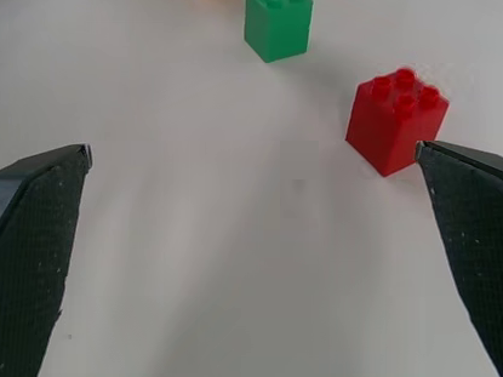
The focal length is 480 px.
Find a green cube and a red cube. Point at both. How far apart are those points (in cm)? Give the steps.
Green cube: pixel (278, 23), depth: about 29.2 cm
Red cube: pixel (399, 112), depth: about 21.8 cm
Difference in the image plane: about 7.4 cm
Depth difference = 29.2 - 21.8 = 7.4 cm
Total distance = sqrt(difference in the image plane^2 + depth difference^2) = sqrt(7.4^2 + 7.4^2) = 10.5 cm
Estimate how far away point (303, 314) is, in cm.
18.0
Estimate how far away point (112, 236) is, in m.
0.207
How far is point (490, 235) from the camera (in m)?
0.076
